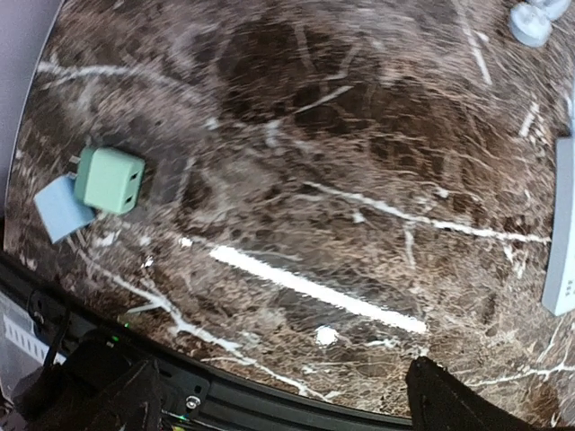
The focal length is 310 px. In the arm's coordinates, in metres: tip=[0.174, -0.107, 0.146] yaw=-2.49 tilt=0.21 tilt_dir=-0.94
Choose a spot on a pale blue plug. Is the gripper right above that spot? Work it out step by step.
Pale blue plug: pixel (61, 208)
Where the gripper would land: (284, 251)
Gap right in the image ≈ -0.170 m
Gap up in the image ≈ 0.042 m
Image right, in the arm's axes = (cos(yaw), sin(yaw)) = (cos(-2.49), sin(-2.49)) = (-0.795, -0.606)
Image up, in the arm's axes = (-sin(yaw), cos(yaw)) = (0.606, -0.795)
Move = gap right × image right + gap up × image up = -0.170 × (-0.795, -0.606) + 0.042 × (0.606, -0.795) = (0.161, 0.070) m
New position = tip + move = (0.174, -0.107) + (0.161, 0.070) = (0.335, -0.037) m
Distance to move = √(0.161² + 0.070²) = 0.176 m
Lined up (within 0.02 m)? 0.176 ≥ 0.02, so no
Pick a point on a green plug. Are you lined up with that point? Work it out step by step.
Green plug: pixel (110, 180)
Where the gripper would land: (284, 251)
Gap right in the image ≈ -0.120 m
Gap up in the image ≈ 0.061 m
Image right, in the arm's axes = (cos(yaw), sin(yaw)) = (cos(-2.49), sin(-2.49)) = (-0.795, -0.606)
Image up, in the arm's axes = (-sin(yaw), cos(yaw)) = (0.606, -0.795)
Move = gap right × image right + gap up × image up = -0.120 × (-0.795, -0.606) + 0.061 × (0.606, -0.795) = (0.132, 0.024) m
New position = tip + move = (0.174, -0.107) + (0.132, 0.024) = (0.306, -0.083) m
Distance to move = √(0.132² + 0.024²) = 0.134 m
Lined up (within 0.02 m)? 0.134 ≥ 0.02, so no
